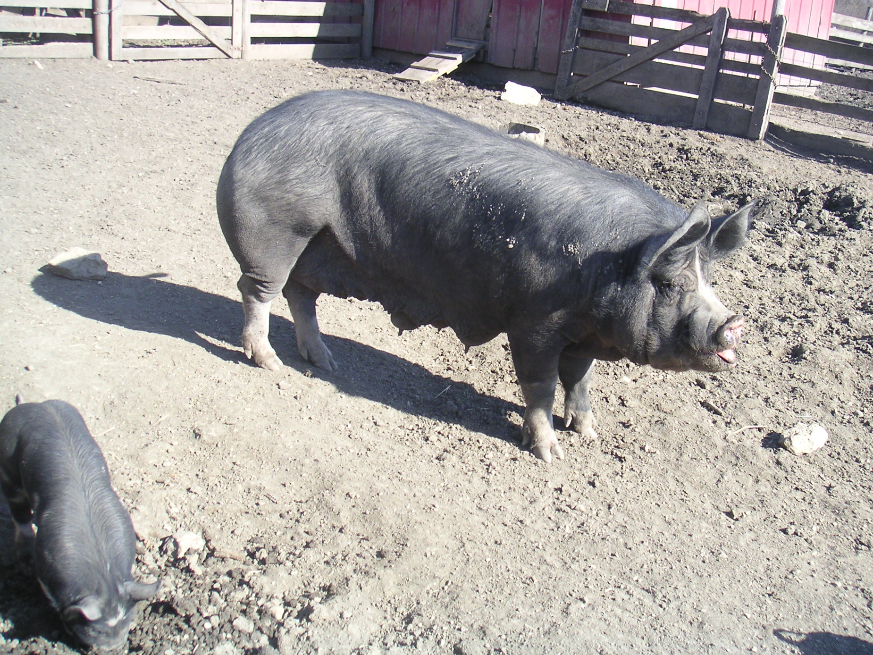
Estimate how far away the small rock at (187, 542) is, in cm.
234.6
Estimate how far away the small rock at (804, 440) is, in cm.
313.3
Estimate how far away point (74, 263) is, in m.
4.164
